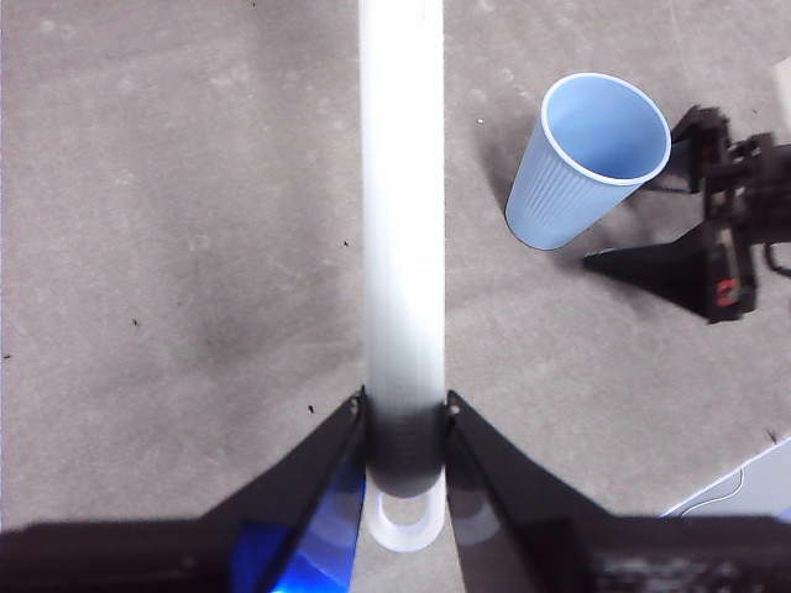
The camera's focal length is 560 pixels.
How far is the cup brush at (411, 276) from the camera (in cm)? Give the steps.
Real size ≈ 1.7 cm
Opposite edges: (364, 276), (444, 276)
Size in the image = 444 - 364 = 80 px
Distance = focal length · real size / size in the image = 560 · 1.7 / 80 = 11.9 cm
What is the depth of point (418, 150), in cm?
11.1
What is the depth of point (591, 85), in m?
0.362
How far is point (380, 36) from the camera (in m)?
0.110
